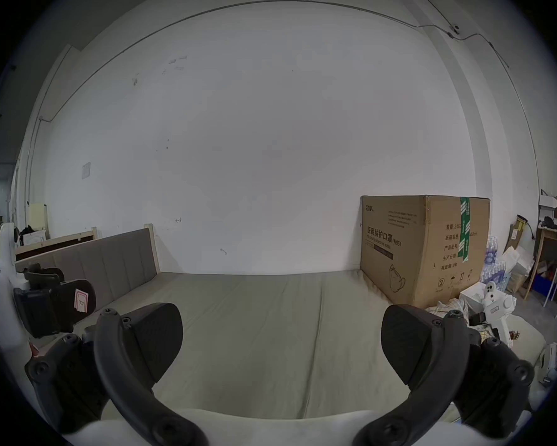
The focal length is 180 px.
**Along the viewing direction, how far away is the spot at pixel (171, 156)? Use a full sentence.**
The spot at pixel (171, 156) has a depth from the camera of 1088 mm.

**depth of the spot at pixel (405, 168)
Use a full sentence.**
The depth of the spot at pixel (405, 168) is 1011 mm.

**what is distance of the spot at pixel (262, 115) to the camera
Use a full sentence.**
Seen from the camera, the spot at pixel (262, 115) lies at a depth of 1026 mm.

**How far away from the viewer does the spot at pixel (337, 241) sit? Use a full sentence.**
The spot at pixel (337, 241) has a depth from the camera of 1109 mm.

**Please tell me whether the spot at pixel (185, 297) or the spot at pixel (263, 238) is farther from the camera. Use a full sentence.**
Out of the spot at pixel (185, 297) and the spot at pixel (263, 238), the one further from the camera is the spot at pixel (263, 238).

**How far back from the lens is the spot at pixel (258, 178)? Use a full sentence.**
Seen from the camera, the spot at pixel (258, 178) lies at a depth of 1082 mm.

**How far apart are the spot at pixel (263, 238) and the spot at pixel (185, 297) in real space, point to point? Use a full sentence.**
The spot at pixel (263, 238) and the spot at pixel (185, 297) sit about 590 mm from each other.

